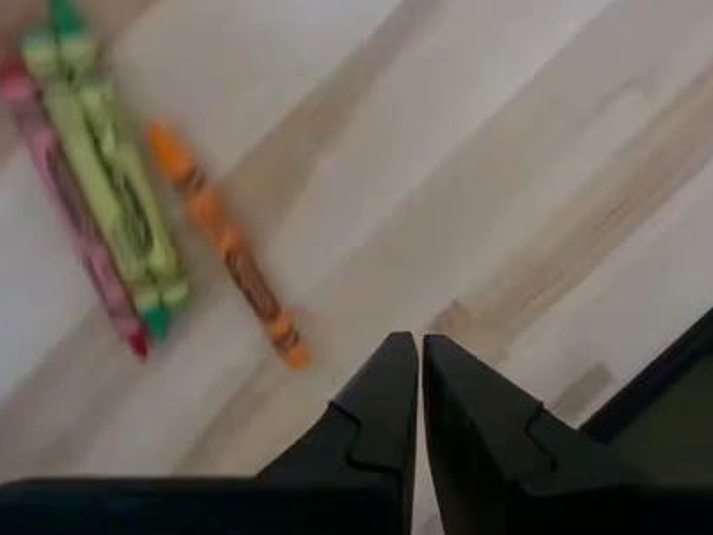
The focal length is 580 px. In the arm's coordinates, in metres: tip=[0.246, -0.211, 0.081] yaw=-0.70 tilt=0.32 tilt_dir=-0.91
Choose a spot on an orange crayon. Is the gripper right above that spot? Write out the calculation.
Orange crayon: at (204, 202)
Going straight down, the gripper lands at: (319, 217)
Offset right in the image ≈ -0.035 m
Offset up in the image ≈ 0.010 m
Image right, in the arm's axes = (cos(yaw), sin(yaw)) = (cos(-0.70), sin(-0.70)) = (0.765, -0.644)
Image up, in the arm's axes = (-sin(yaw), cos(yaw)) = (0.644, 0.765)
Move = offset right × image right + offset up × image up = -0.035 × (0.765, -0.644) + 0.010 × (0.644, 0.765) = (-0.020, 0.030) m
Goal = tip + move = (0.246, -0.211) + (-0.020, 0.030) = (0.226, -0.181) m
Distance to move = √((-0.020)² + 0.030²) = 0.036 m
Lined up (within 0.02 m)? 0.036 ≥ 0.02, so no
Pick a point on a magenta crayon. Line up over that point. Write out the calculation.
Magenta crayon: at (18, 91)
Going straight down, the gripper lands at: (319, 217)
Offset right in the image ≈ -0.076 m
Offset up in the image ≈ 0.044 m
Image right, in the arm's axes = (cos(yaw), sin(yaw)) = (cos(-0.70), sin(-0.70)) = (0.765, -0.644)
Image up, in the arm's axes = (-sin(yaw), cos(yaw)) = (0.644, 0.765)
Move = offset right × image right + offset up × image up = -0.076 × (0.765, -0.644) + 0.044 × (0.644, 0.765) = (-0.030, 0.083) m
Goal = tip + move = (0.246, -0.211) + (-0.030, 0.083) = (0.216, -0.128) m
Distance to move = √((-0.030)² + 0.083²) = 0.088 m
Lined up before the move (within 0.02 m)? 0.088 ≥ 0.02, so no
